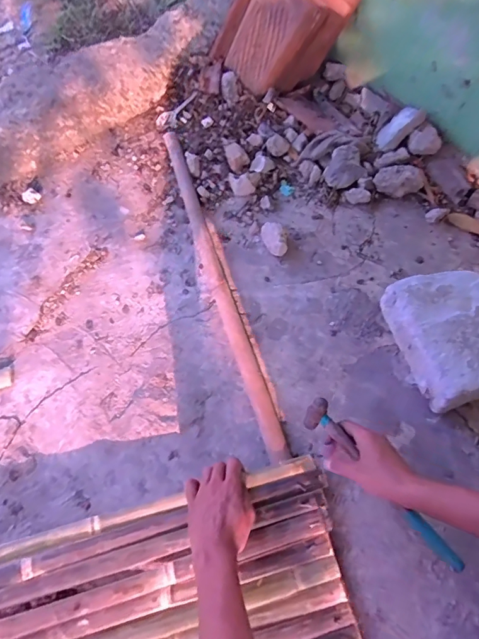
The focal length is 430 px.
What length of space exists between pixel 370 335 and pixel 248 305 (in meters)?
0.25

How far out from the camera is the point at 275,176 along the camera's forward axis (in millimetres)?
1039

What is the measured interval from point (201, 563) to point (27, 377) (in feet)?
1.67

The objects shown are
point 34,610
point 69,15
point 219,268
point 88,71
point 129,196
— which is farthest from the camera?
point 69,15

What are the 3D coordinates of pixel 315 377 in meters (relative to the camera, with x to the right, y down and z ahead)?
(0.138, 0.105, 0.787)

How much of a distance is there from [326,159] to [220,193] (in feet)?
0.86

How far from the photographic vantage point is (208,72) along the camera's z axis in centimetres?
119.6

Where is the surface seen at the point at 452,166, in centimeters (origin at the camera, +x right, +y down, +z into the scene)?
(47.5, -34.2, 96.8)

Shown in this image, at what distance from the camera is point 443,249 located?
91.8 cm

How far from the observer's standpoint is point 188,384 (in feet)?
2.63

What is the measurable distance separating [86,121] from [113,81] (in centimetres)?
13.7

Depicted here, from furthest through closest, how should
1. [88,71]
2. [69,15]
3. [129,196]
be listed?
[69,15] → [88,71] → [129,196]

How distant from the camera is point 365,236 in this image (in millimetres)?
950

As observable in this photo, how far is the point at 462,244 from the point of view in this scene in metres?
0.92

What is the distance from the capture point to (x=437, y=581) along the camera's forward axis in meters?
0.62

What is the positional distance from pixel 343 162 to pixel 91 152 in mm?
657

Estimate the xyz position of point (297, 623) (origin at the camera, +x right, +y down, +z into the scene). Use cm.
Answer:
(7.8, 41.1, 58.5)

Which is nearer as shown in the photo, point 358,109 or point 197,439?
point 197,439

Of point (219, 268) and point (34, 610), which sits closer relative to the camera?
point (34, 610)

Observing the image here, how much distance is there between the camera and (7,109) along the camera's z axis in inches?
44.42

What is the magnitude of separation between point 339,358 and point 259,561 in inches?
14.49

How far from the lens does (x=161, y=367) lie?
828 millimetres
